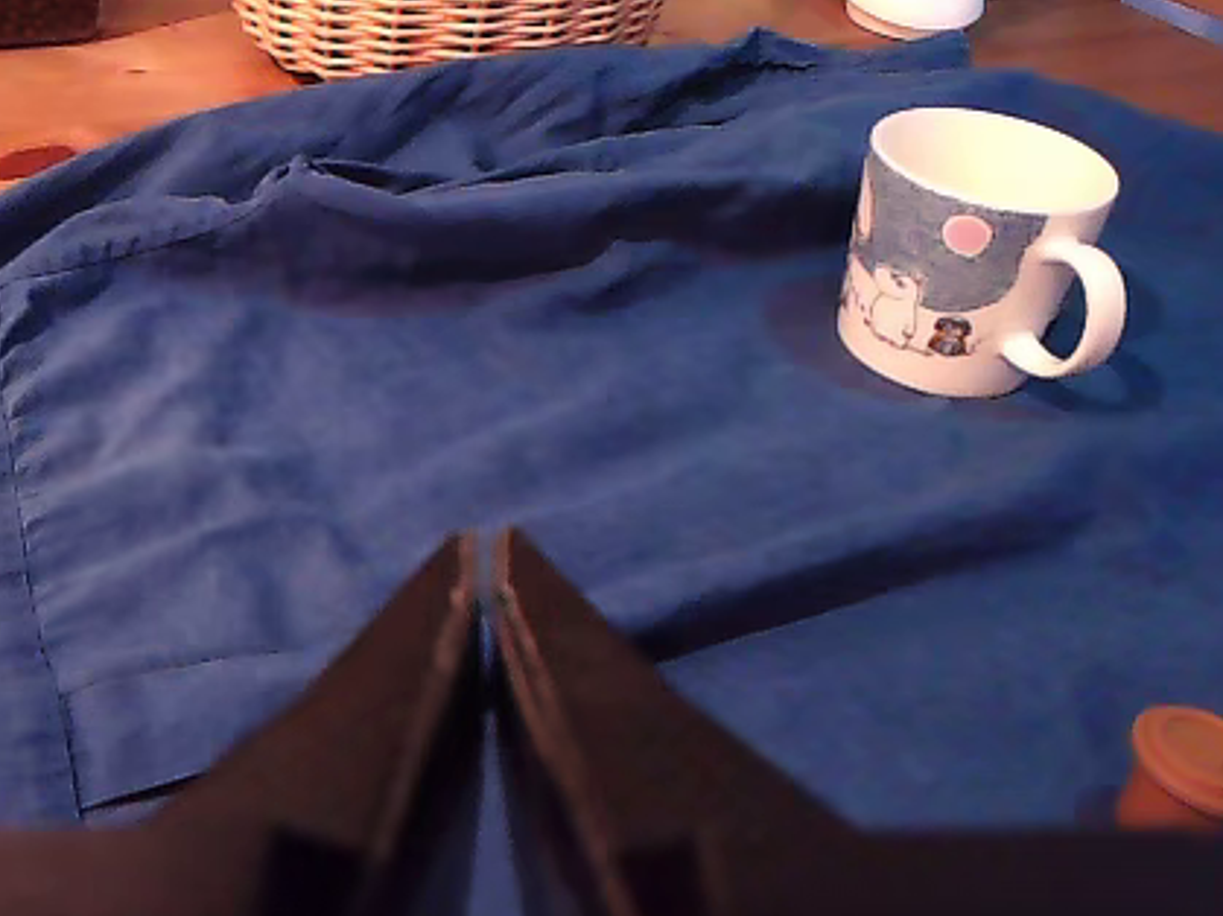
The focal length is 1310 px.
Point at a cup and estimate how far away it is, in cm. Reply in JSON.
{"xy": [982, 211], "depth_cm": 43.4}
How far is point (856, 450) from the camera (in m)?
0.44
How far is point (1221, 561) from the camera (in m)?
0.41
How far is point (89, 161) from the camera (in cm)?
48.9
